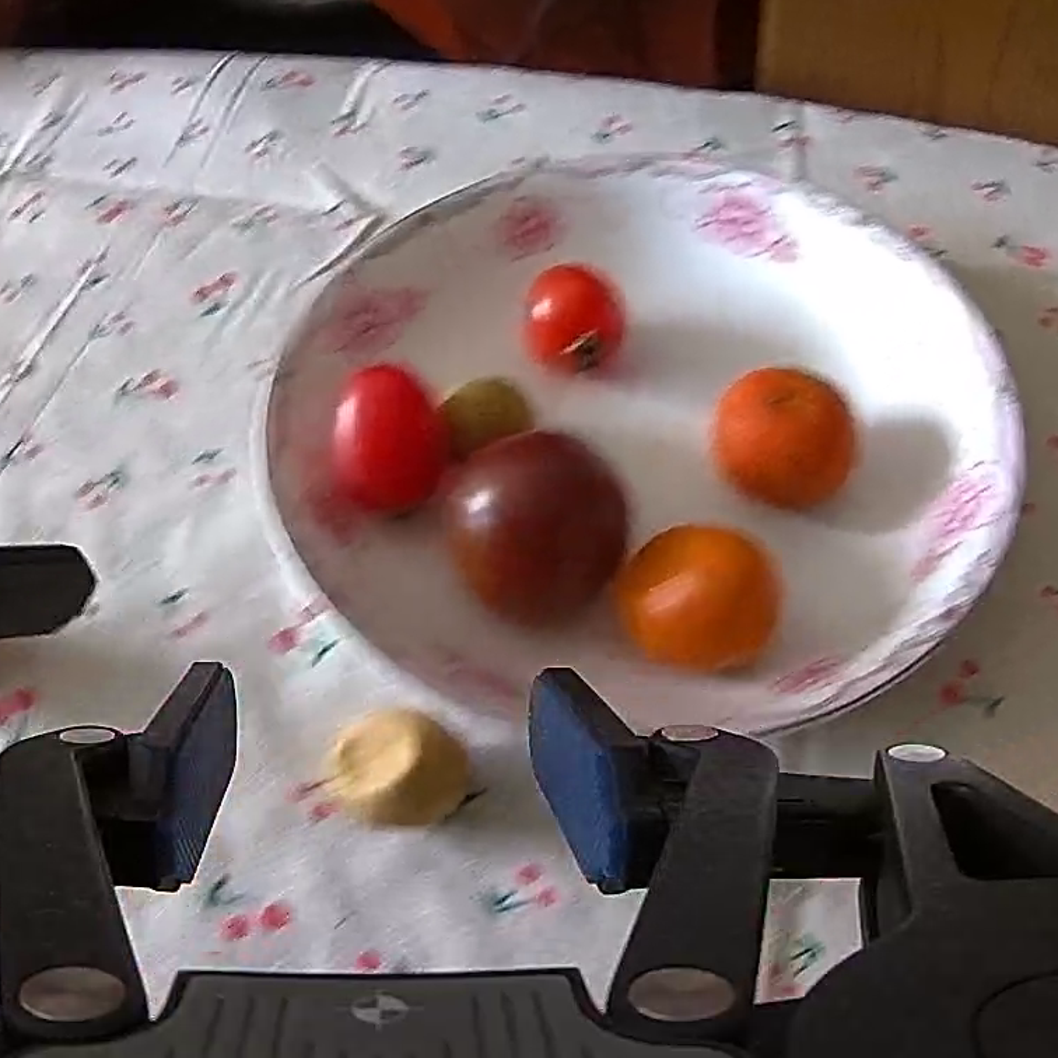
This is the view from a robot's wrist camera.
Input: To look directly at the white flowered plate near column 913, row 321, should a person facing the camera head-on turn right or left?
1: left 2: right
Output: 1: left
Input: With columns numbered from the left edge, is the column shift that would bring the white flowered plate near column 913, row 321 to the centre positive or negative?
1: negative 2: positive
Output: 1: negative
